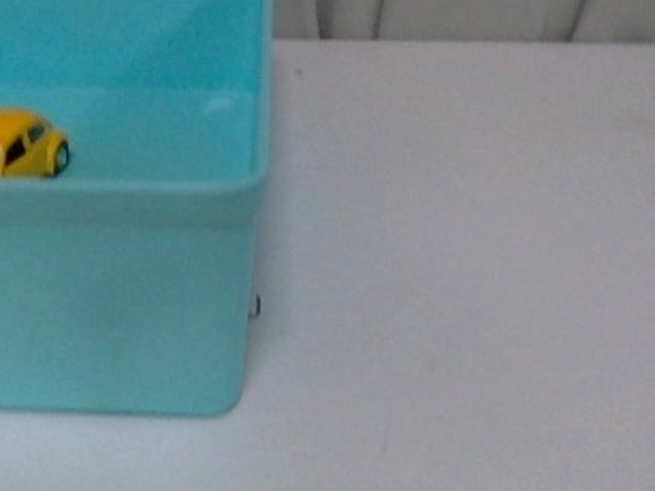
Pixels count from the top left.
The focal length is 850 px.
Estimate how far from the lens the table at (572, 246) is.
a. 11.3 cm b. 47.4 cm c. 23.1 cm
b
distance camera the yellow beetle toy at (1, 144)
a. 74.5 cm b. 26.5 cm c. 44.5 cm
c
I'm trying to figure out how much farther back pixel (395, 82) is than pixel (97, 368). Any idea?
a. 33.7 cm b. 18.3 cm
a
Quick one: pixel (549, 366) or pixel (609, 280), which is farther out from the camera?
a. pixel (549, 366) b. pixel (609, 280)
b
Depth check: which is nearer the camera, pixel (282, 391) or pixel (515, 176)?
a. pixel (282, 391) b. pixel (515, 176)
a
